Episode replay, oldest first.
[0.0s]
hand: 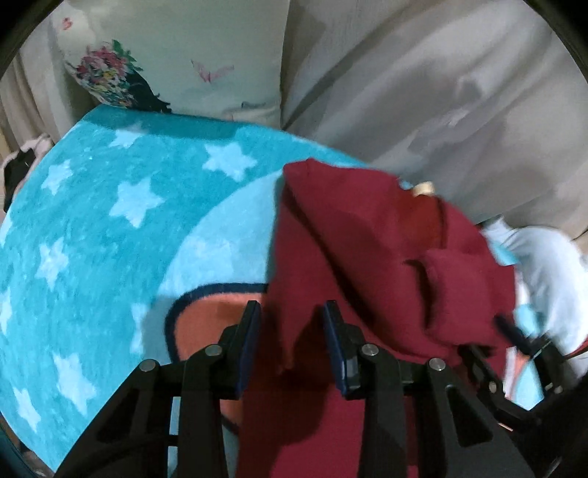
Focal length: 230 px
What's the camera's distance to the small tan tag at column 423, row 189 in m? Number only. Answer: 0.239
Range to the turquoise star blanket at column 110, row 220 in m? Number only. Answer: 0.153
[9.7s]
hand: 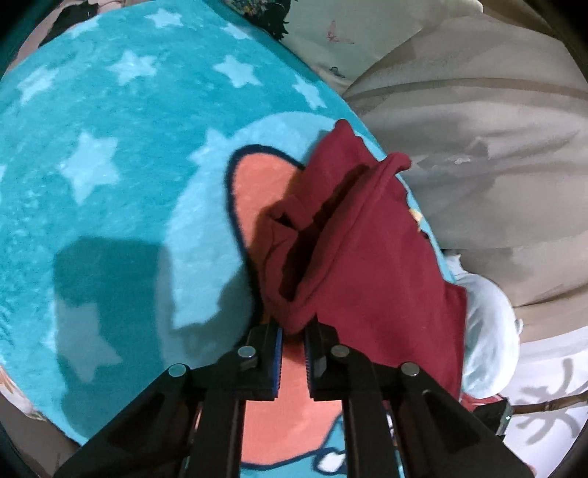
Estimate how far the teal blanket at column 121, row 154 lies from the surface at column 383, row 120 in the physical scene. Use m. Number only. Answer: 0.385
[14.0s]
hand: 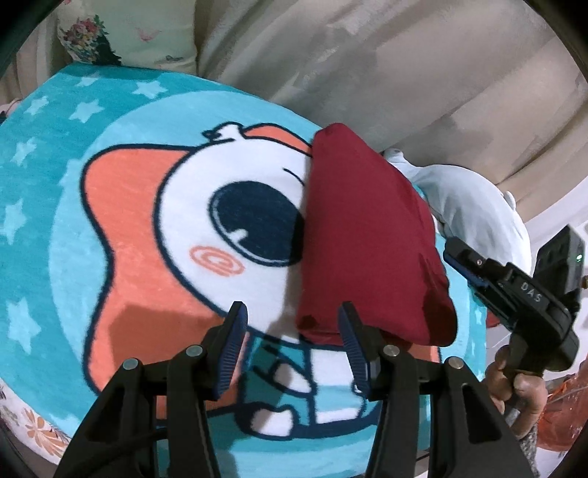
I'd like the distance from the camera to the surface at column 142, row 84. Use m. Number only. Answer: 0.218
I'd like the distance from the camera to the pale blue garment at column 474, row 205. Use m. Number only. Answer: 0.330
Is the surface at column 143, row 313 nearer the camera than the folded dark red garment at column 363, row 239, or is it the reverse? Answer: surface at column 143, row 313
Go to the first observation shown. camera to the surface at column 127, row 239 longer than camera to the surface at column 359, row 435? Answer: yes
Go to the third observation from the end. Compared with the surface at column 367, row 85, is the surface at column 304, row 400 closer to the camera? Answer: yes
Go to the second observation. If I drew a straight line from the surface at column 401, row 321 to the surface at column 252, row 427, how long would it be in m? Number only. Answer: 0.161
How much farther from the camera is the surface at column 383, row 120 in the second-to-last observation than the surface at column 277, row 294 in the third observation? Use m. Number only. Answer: 0.124
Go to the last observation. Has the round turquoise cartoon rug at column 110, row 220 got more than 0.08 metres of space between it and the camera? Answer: yes
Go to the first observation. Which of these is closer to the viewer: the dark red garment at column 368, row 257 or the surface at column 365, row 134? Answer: dark red garment at column 368, row 257
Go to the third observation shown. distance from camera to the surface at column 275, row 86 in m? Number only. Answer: 0.337
